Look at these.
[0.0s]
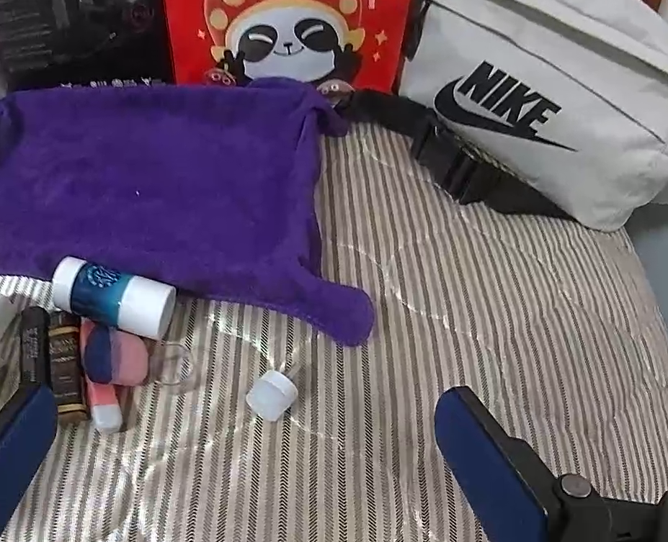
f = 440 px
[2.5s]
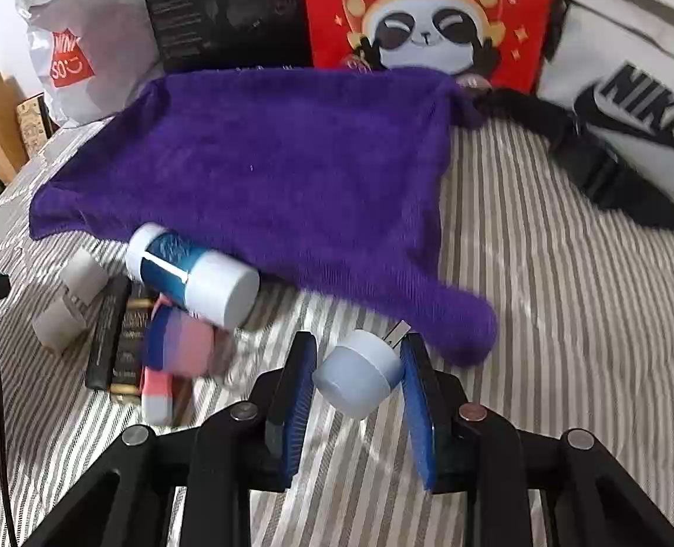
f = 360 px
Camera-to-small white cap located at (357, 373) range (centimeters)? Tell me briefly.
About 10.6 centimetres from the camera.
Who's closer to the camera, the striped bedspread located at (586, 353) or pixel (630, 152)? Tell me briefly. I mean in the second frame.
Should be the striped bedspread located at (586, 353).
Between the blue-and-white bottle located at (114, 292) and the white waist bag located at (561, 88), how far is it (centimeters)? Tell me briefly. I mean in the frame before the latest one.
Best guess: 37.5 centimetres.
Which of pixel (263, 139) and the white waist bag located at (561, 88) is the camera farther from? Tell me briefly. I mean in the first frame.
That would be pixel (263, 139).
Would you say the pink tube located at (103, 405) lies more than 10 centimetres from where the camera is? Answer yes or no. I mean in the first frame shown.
yes
